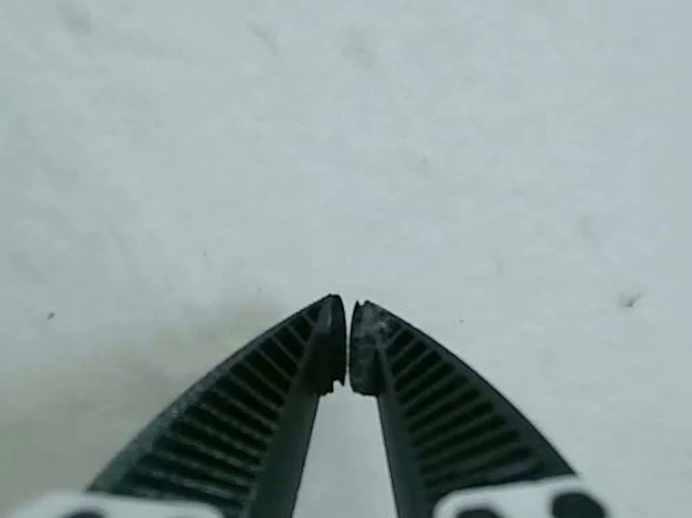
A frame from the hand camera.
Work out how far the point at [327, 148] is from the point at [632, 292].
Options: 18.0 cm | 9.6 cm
9.6 cm
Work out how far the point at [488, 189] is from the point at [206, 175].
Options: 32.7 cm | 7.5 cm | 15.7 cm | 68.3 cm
7.5 cm
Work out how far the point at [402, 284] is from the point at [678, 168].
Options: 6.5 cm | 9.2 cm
9.2 cm
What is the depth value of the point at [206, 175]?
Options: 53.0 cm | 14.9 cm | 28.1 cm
14.9 cm
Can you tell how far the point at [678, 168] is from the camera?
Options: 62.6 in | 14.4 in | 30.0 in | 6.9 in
6.9 in
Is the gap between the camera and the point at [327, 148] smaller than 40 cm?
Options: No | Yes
Yes
